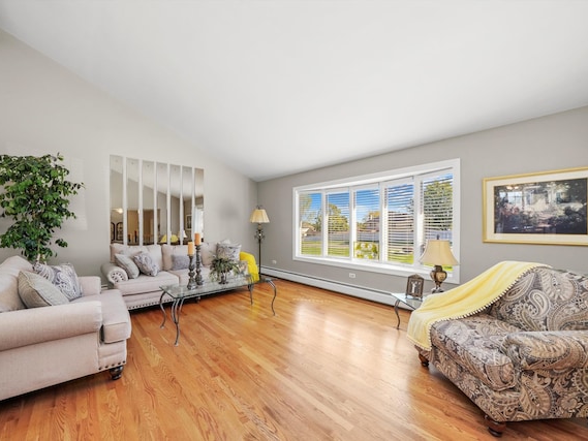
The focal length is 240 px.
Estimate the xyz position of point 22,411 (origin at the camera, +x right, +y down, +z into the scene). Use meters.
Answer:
(-1.79, 1.26, 1.57)

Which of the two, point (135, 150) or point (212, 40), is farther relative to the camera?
point (135, 150)

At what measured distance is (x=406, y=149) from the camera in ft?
11.6

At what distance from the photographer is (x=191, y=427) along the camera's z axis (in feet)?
4.79

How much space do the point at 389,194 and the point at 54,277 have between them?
431 cm

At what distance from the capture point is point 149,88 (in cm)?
375

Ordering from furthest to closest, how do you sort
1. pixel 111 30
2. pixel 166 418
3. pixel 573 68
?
pixel 111 30 → pixel 573 68 → pixel 166 418

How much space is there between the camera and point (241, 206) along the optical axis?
5.93 metres

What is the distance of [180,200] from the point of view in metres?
4.95

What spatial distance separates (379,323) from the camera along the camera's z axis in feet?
9.91

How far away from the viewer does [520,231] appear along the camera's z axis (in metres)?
2.63

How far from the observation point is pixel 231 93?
3.33 metres

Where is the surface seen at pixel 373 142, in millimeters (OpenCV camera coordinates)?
(1148, -1137, 3528)

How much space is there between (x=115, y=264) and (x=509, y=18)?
16.9 feet

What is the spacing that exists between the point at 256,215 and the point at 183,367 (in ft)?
11.6

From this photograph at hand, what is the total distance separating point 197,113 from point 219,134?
1.80 feet

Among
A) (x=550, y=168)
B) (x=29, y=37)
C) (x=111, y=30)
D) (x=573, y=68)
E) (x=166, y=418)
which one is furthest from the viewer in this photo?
(x=29, y=37)

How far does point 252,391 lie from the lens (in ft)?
5.81

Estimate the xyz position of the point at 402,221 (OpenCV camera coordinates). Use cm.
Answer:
(169, 2, 380)

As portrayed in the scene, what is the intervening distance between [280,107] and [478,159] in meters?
2.56

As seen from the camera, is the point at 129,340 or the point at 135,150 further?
the point at 135,150

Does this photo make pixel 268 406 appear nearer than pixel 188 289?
Yes

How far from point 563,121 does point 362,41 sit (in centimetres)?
213
